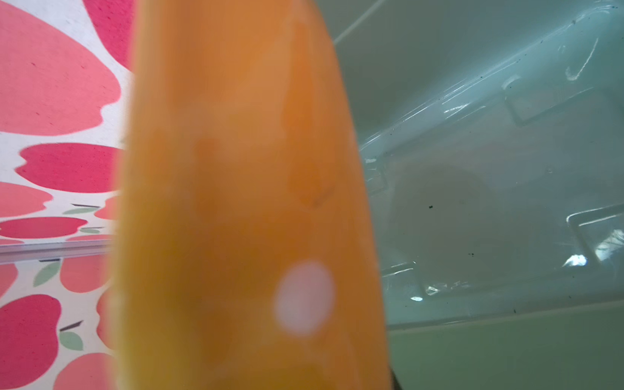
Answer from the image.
Operator: Which is closer to where the photo was taken from, pixel (81, 365) or pixel (421, 136)? Tell me briefly.
Robot: Of pixel (81, 365) and pixel (421, 136), the camera is closer to pixel (421, 136).
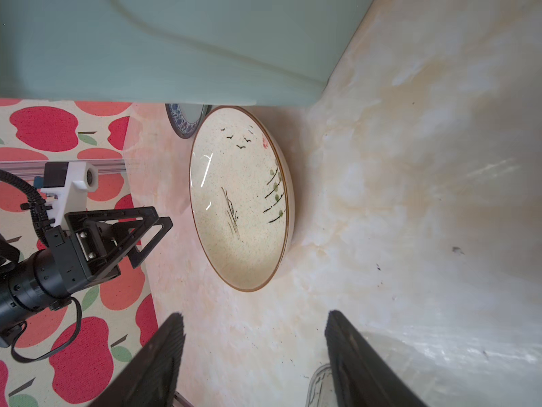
Operator: Which is closer to where the photo was taken from, pixel (335, 131) or pixel (67, 25)? Tell me briefly.
Robot: Of pixel (335, 131) and pixel (67, 25), the camera is closer to pixel (67, 25).
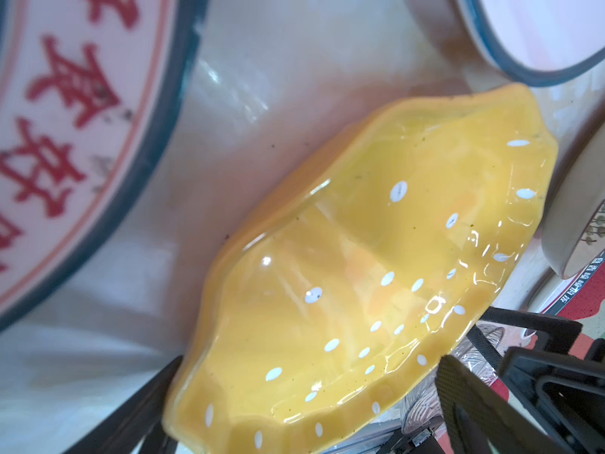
Operator: Which is closer to where the photo was taken from, pixel (225, 93) or pixel (302, 414)? Tell me briefly.
Robot: Of pixel (225, 93) and pixel (302, 414), the camera is closer to pixel (225, 93).
